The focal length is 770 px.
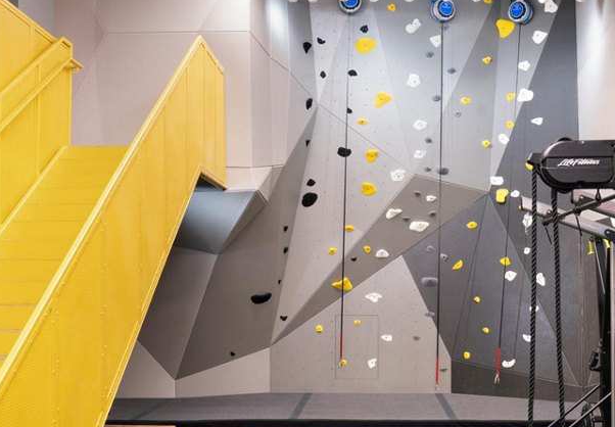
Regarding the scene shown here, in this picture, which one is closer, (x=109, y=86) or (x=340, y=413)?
(x=340, y=413)

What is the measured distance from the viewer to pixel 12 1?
7.65m

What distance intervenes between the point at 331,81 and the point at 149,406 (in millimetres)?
4470

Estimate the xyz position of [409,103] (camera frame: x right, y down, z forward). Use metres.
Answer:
(1.28, -1.35, 9.61)

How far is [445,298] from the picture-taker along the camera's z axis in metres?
9.22

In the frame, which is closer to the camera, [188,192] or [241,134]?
[188,192]

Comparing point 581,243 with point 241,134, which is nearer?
point 581,243

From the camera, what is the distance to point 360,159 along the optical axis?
9.56m

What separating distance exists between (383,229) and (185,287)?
2516 mm

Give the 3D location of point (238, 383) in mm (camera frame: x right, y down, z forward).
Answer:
(-834, 2085, 9321)

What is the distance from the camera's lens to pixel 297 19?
981 cm

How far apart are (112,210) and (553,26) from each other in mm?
6939

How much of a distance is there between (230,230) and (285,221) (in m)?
0.78

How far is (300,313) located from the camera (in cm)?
939

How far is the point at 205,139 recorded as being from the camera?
7529mm

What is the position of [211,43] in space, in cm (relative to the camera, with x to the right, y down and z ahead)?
(-109, -197, 932)

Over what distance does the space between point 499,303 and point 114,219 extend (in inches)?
229

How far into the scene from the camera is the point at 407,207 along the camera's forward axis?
9422 mm

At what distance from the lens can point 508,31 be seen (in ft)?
31.4

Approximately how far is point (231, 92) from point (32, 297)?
4.59m

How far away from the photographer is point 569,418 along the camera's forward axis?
719cm
